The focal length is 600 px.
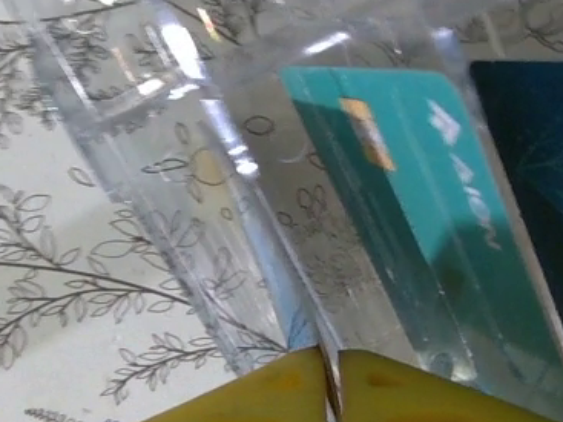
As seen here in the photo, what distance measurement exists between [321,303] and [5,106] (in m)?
0.083

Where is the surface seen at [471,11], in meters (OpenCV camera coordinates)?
(0.042, -0.043, 0.125)

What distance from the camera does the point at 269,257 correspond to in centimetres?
14.3

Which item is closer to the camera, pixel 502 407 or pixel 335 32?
pixel 502 407

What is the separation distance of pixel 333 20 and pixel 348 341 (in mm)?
78

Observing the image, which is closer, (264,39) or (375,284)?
(264,39)

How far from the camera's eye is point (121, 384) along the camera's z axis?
0.152 m

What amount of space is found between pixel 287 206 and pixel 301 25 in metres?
0.041

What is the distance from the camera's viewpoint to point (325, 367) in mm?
86

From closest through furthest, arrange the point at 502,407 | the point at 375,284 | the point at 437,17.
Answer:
1. the point at 502,407
2. the point at 437,17
3. the point at 375,284

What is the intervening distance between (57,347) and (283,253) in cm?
5.7

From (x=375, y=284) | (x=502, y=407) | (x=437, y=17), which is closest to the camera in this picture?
(x=502, y=407)

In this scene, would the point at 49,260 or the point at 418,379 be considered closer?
the point at 418,379

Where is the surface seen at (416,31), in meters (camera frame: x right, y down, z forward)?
(0.029, -0.039, 0.125)

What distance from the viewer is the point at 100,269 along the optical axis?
0.461 ft

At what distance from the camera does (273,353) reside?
5.99 inches

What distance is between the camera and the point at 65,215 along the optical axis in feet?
0.444

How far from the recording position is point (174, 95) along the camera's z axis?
128 mm

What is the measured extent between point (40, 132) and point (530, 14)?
0.109 metres

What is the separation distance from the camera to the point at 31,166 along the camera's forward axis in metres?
0.131

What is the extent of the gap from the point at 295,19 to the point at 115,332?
3.28 inches

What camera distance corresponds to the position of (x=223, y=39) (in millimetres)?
124

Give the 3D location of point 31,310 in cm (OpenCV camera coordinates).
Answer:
(-5.7, 2.2, 14.3)
